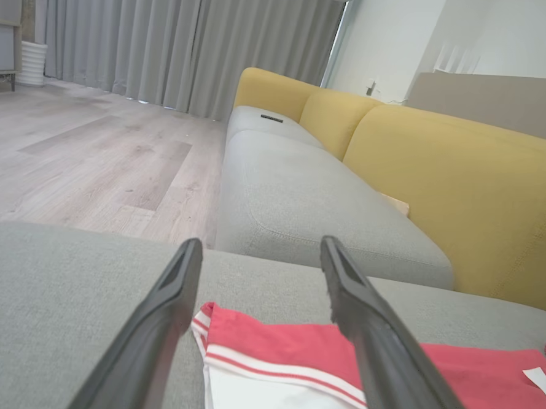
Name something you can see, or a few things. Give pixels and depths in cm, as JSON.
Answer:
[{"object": "garment", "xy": [289, 354], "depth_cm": 24.5}]

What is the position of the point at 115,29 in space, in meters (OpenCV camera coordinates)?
(-1.692, -1.888, 3.177)

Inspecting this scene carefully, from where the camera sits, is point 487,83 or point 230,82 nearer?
point 487,83

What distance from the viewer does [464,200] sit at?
2.783 feet

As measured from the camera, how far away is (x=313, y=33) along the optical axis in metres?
3.472

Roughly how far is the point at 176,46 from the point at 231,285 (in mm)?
3628

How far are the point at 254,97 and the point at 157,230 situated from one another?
2.045 metres

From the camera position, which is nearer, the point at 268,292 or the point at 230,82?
the point at 268,292

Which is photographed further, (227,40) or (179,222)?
(227,40)

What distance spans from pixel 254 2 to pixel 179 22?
0.833 meters

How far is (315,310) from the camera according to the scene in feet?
1.166

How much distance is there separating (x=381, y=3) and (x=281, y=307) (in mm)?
2910

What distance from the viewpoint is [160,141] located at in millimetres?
2190

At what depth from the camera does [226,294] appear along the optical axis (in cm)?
33.8

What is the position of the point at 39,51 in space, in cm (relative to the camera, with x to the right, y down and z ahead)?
(-205.3, -135.0, 253.1)

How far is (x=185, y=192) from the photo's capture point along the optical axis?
4.922 ft

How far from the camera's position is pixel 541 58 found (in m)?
1.372

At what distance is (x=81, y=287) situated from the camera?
0.287 m
